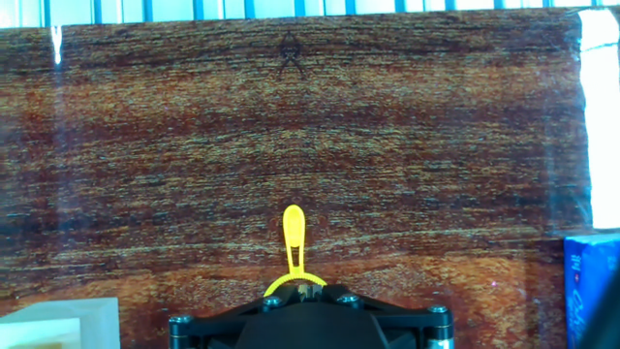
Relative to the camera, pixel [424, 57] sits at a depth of 34.0 centimeters.
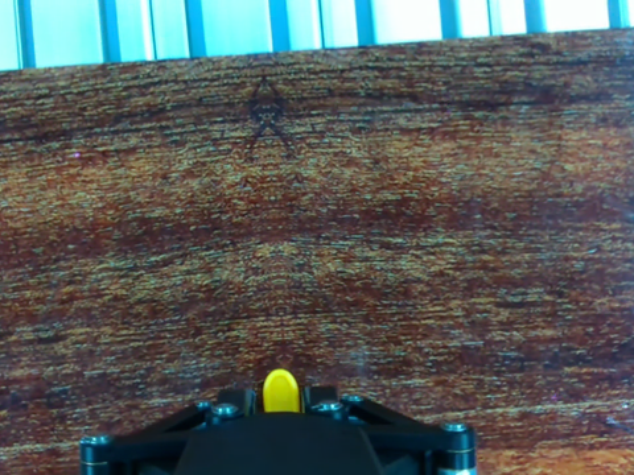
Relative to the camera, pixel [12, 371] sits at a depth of 26.2 centimeters.
